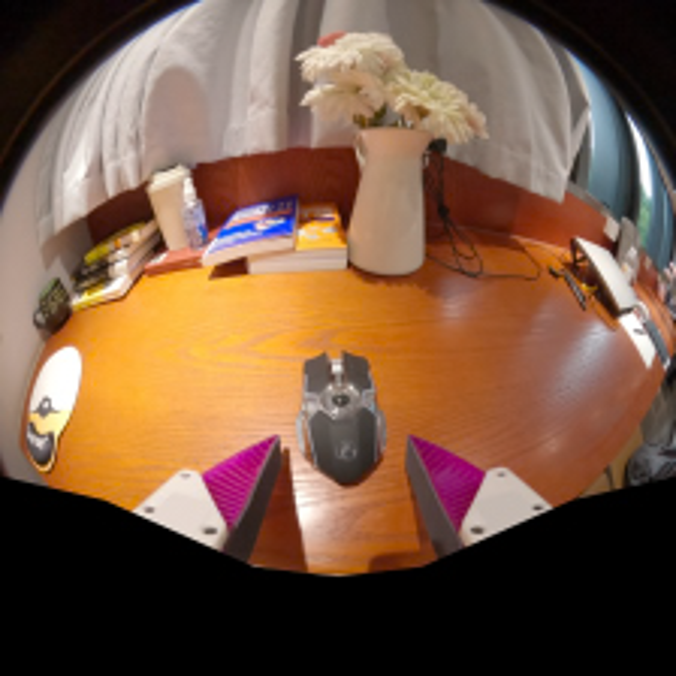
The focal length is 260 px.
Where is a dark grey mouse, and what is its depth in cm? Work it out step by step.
Position in the image: (339, 427)
Edge pixels: (300, 419), (381, 419)
Size in pixels = 381 − 300 = 81 px
True size ≈ 6.2 cm
Depth = focal length × true size ÷ size in pixels = 260 × 6.2 ÷ 81 = 19.9 cm
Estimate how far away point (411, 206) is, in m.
0.324
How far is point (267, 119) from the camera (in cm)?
25.6
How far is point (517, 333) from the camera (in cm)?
30.4
